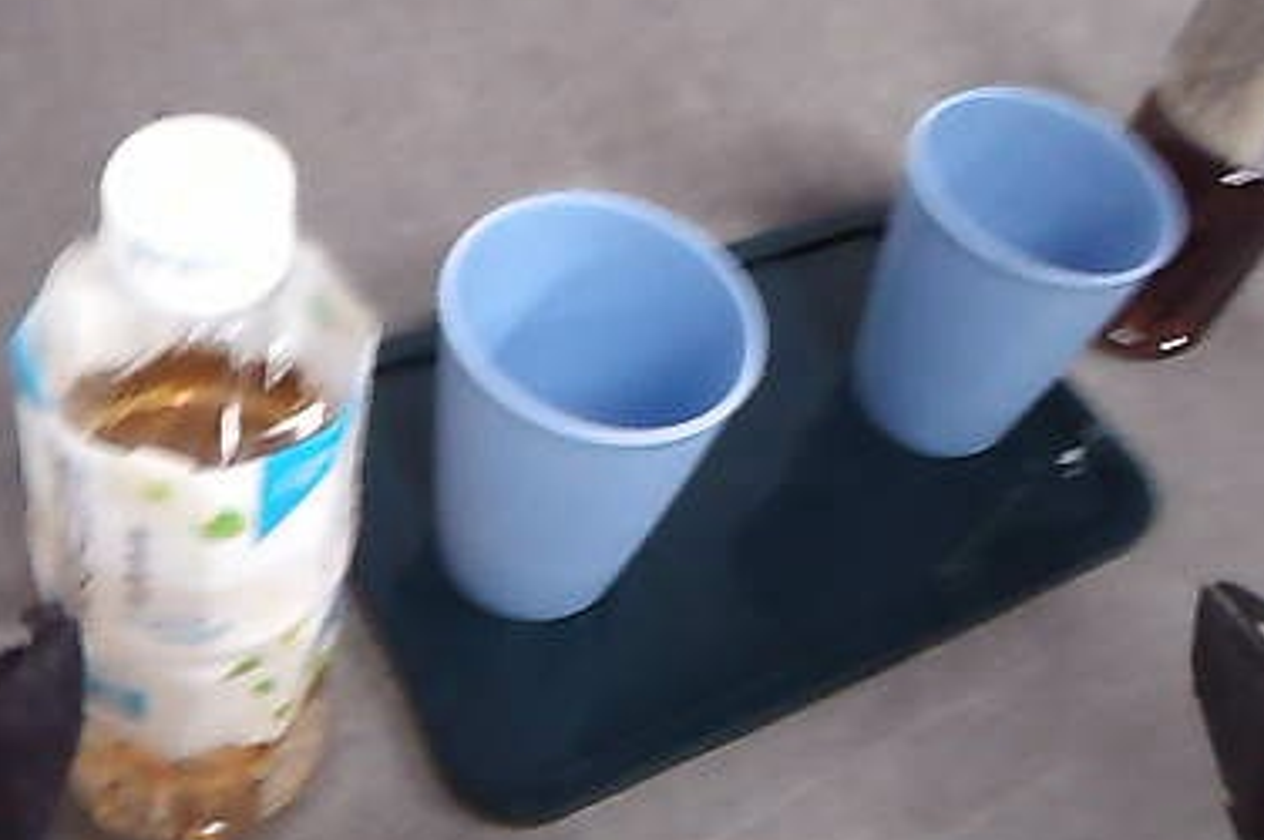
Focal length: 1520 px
**How far is the pale oolong tea bottle from where the picture was taken? I need it in m. Answer in JSON.**
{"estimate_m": 0.267}

**How wide must the gripper open to fit around the pale oolong tea bottle? I need it in m. Answer in JSON.**
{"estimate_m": 0.062}

